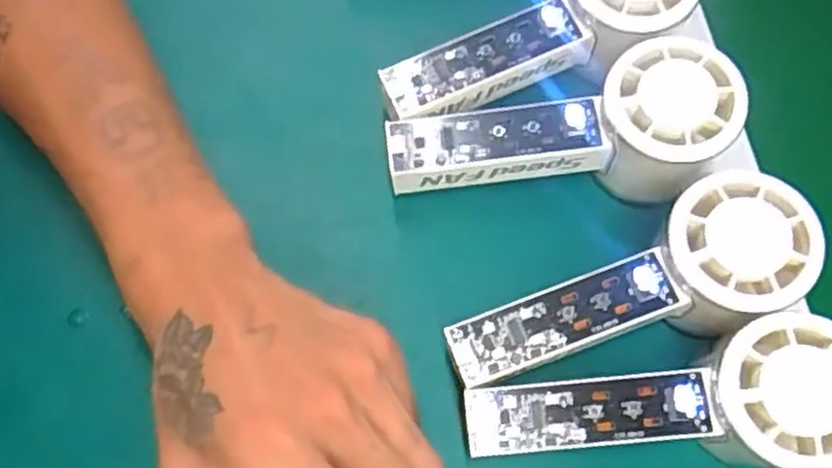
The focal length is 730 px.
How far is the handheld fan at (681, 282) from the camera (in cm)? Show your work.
Edges: (452, 363), (816, 214)
Real size ≈ 16.1 cm
Size in pixels = √((816 - 452)² + (363 - 214)²) = 393 px
Depth = focal length × real size / size in pixels = 730 × 16.1 / 393 = 29.9 cm
